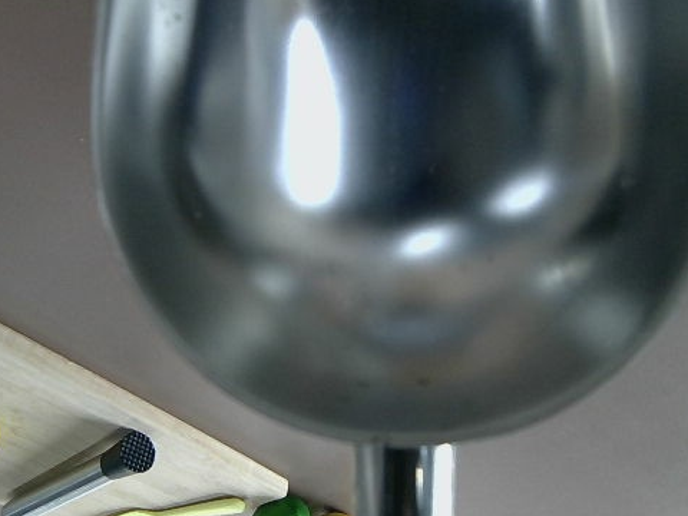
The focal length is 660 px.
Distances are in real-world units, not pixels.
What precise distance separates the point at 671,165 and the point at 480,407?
82mm

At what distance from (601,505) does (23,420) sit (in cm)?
51.7

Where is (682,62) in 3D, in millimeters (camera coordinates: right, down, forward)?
(87, -50, 172)

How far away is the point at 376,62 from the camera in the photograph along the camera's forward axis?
12.7 centimetres

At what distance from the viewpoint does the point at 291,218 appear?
12.7cm

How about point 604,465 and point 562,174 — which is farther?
point 604,465

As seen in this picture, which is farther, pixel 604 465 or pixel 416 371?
pixel 604 465

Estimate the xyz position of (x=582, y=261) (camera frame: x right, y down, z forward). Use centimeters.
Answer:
(4.8, 0.1, 13.3)

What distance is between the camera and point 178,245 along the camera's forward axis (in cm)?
13.4

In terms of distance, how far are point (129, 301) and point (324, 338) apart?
0.35 metres

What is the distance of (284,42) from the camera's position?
129 mm

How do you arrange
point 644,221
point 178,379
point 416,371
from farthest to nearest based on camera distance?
point 178,379, point 644,221, point 416,371

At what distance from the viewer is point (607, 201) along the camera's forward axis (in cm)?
13.7

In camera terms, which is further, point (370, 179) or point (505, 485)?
point (505, 485)

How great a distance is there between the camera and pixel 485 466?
0.58 m

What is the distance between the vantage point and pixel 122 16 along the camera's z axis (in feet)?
0.47

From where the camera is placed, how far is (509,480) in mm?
596

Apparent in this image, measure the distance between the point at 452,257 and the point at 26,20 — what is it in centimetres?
26.5

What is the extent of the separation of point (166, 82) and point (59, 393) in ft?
1.37

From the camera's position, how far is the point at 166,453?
0.55m

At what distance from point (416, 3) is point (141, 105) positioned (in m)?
0.06

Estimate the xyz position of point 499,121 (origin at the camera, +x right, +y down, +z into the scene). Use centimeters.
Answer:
(3.0, -2.7, 13.0)

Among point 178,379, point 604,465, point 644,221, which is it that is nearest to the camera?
point 644,221
